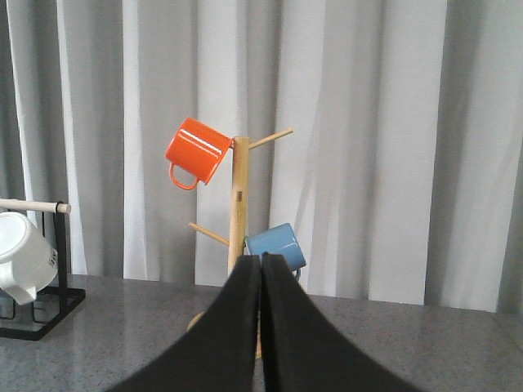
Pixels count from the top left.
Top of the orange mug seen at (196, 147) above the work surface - 299 millimetres
